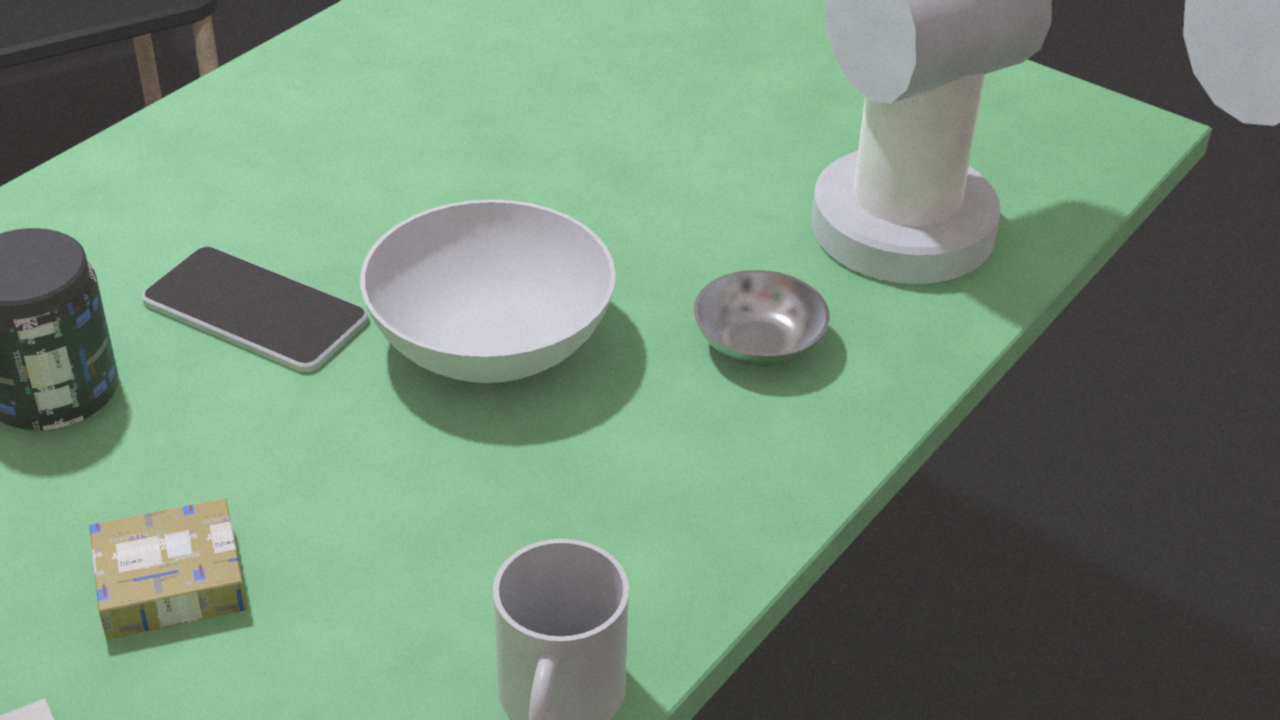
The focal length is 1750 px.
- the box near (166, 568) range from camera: 41.0 inches
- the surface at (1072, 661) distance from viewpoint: 85.1 inches
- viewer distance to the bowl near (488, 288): 50.5 inches
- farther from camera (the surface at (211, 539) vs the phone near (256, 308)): the phone near (256, 308)
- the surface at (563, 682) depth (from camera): 37.6 inches
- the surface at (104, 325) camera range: 45.7 inches
